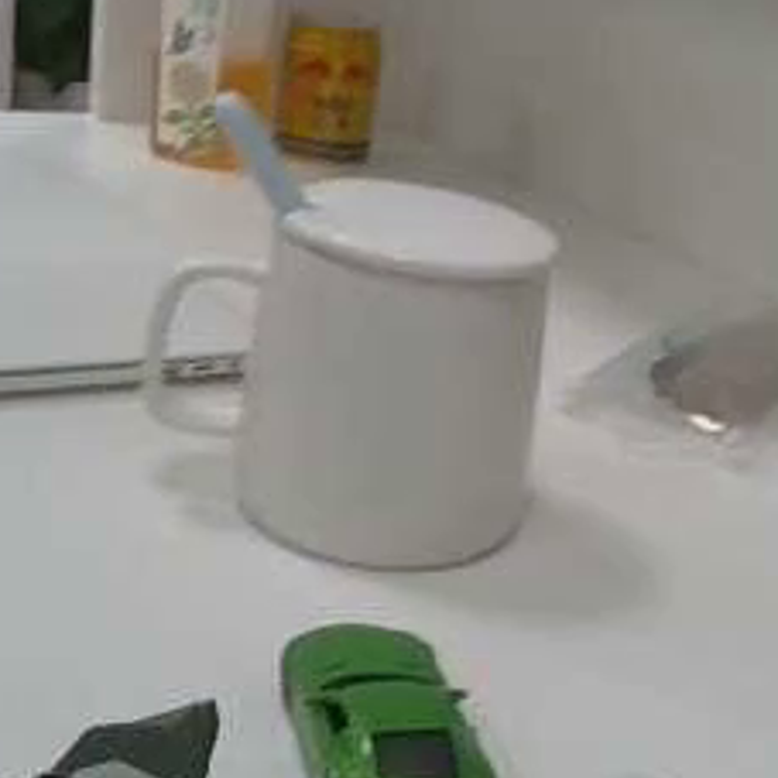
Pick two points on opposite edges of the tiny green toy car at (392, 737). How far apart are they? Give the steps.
Real size ≈ 3.5 cm
Edge pixels: (304, 757), (465, 721)
Size in the image = √((465 - 304)² + (757 - 721)²) = 165 px
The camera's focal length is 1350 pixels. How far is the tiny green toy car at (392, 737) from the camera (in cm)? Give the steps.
Distance from the camera = focal length · real size / size in the image = 1350 · 3.5 / 165 = 28.6 cm
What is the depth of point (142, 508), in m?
0.404
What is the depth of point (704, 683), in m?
0.367
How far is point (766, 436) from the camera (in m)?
0.531
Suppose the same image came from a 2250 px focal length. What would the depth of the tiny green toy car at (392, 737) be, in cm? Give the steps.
Distance from the camera = focal length · real size / size in the image = 2250 · 3.5 / 165 = 47.7 cm
